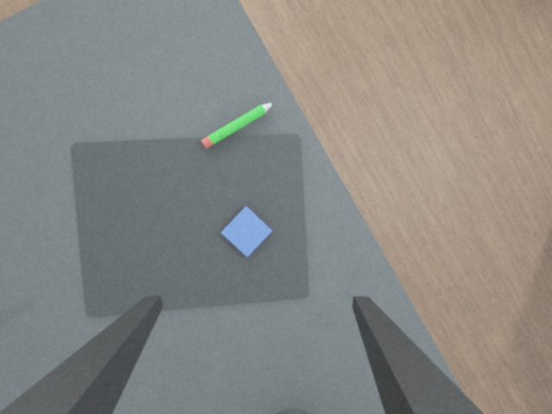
Q1. how far away is the marker at <235, 125> from the camera in this shot
A rough figure will do. Tell me briefly.
A1. Looks like 40 cm.

Q2. What's the distance to the tile at <246, 231> from the camera position? A rough figure will do. Tell me briefly.
A2. Depth: 42 cm.

Q3. Which is more close to camera, point <443, 78> or point <289, 222>? Answer in a sentence.
A3. That would be point <289, 222>.

Q4. Which sits in front relative to the camera, point <513, 333> or point <259, 220>? Tell me briefly.
A4. Going with point <259, 220>.

Q5. What distance is point <47, 59> from the camera at? A rough figure will do. Tell me briefly.
A5. Around 39 cm.

Q6. how far away is point <349, 323> from the camera in this shot
A rough figure will do. Tell me briefly.
A6. Around 45 cm.

Q7. I'm checking: point <7, 364> further than 20 cm from the camera? True or false?
A7. true

